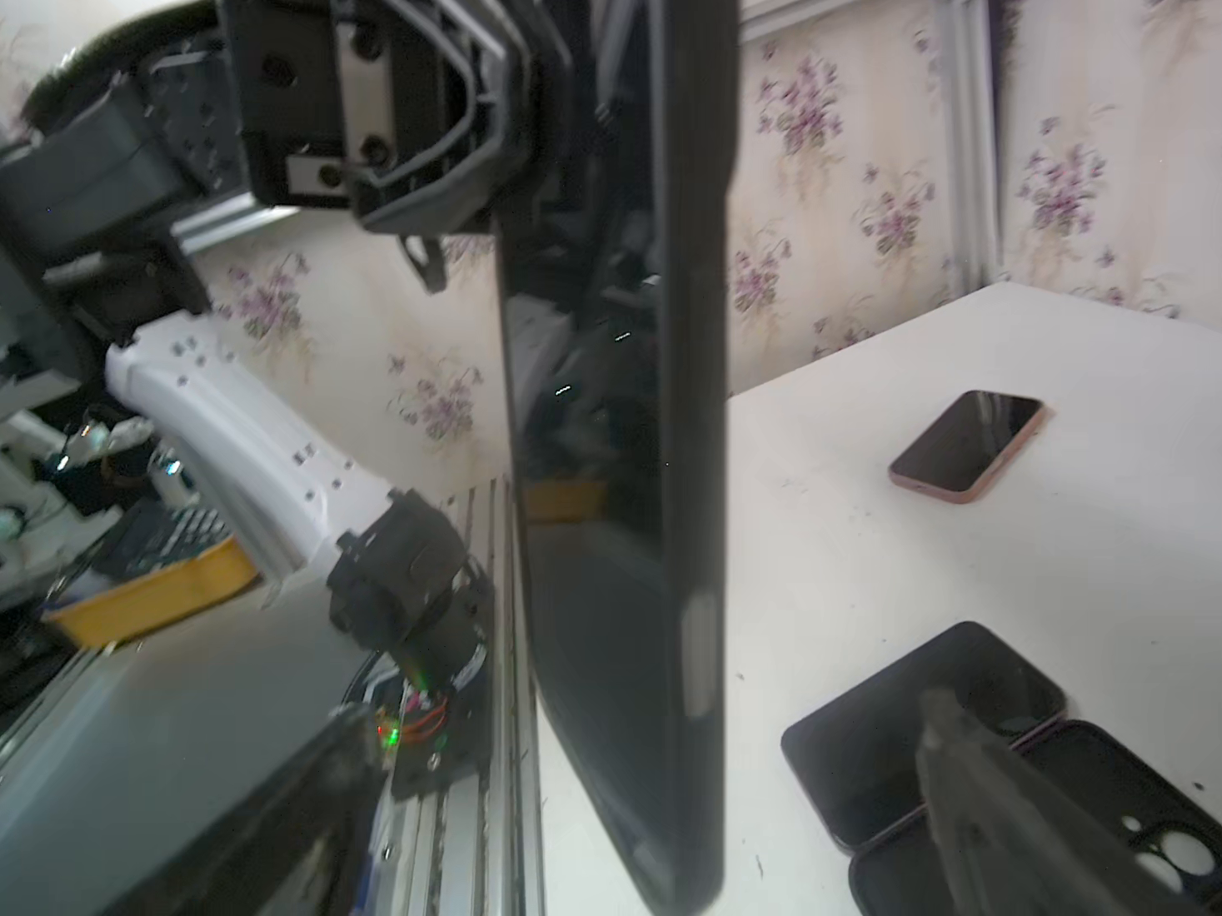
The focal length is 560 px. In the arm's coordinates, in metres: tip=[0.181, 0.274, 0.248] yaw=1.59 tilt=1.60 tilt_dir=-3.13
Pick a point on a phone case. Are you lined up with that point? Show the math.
Phone case: pixel (1092, 779)
Where the gripper would land if it went straight down: below the picture
Offset right in the picture ≈ 0.151 m
Offset up in the picture ≈ 0.112 m
Picture right, in the arm's axes = (cos(yaw), sin(yaw)) = (cos(1.59), sin(1.59)) = (-0.019, 1.000)
Picture up, in the arm's axes = (-sin(yaw), cos(yaw)) = (-1.000, -0.019)
Move = offset right · picture right + offset up · picture up = 0.151 · (-0.019, 1.000) + 0.112 · (-1.000, -0.019) = (-0.115, 0.149) m
Target = tip + move = (0.181, 0.274) + (-0.115, 0.149) = (0.066, 0.423) m
Length of the move = √((-0.115)² + 0.149²) = 0.188 m
Lined up (within 0.02 m)? 0.188 ≥ 0.02, so no
